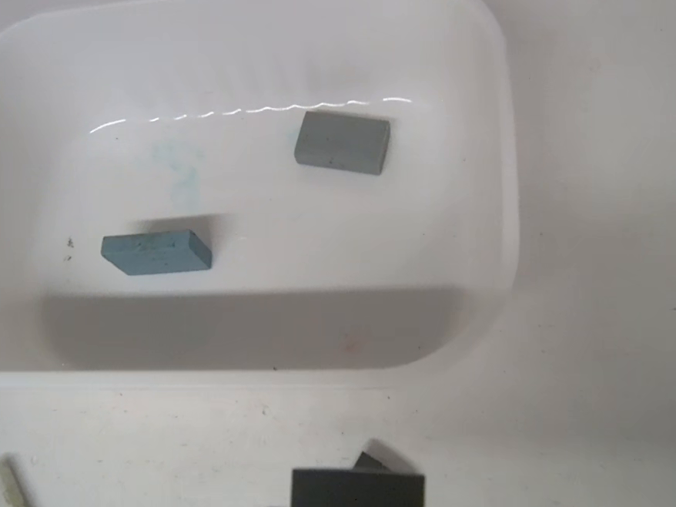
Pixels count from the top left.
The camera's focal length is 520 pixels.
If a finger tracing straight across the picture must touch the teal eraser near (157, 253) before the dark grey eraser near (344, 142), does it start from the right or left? Left
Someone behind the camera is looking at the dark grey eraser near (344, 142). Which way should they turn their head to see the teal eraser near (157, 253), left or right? Left
